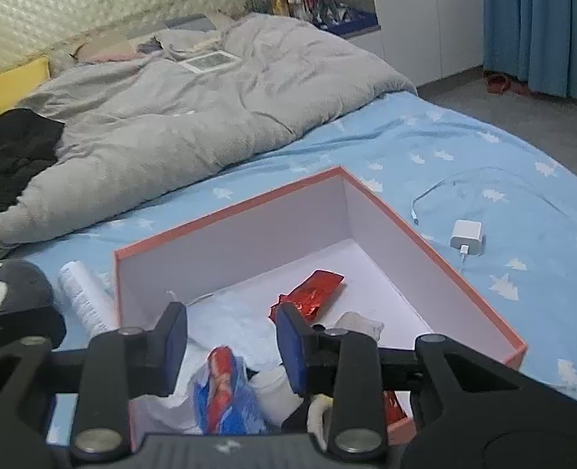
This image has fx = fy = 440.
[INFO] z offset the surface at column 140, row 200 from the surface at column 451, row 272: 375 millimeters
[INFO] farther of the surface at column 46, row 23 and the surface at column 494, row 273: the surface at column 46, row 23
[INFO] deeper of the surface at column 272, row 2 and the surface at column 37, row 245: the surface at column 272, row 2
[INFO] camera depth of the surface at column 116, row 397: 66 millimeters
[INFO] the surface at column 451, row 272 → the surface at column 140, row 200 length: 558 millimeters
